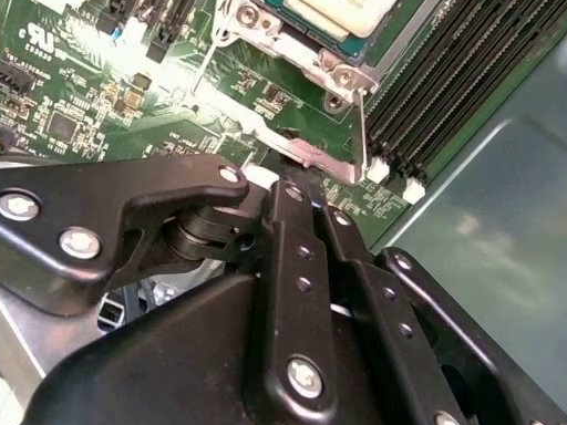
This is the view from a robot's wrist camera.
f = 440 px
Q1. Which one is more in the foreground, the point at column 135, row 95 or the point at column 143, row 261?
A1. That would be the point at column 143, row 261.

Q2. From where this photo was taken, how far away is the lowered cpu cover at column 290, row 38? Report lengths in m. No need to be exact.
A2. The camera is 0.17m from the lowered cpu cover at column 290, row 38.

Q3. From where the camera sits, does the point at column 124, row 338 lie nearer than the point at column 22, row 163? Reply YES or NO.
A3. YES.

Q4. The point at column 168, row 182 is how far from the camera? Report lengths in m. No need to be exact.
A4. About 0.10m from the camera.

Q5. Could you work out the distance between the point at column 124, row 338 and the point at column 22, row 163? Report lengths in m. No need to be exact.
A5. It's about 0.17m.

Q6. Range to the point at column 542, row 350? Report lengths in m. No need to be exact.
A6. Roughly 0.13m.

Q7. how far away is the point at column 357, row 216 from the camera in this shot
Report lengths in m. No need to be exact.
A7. Around 0.23m.

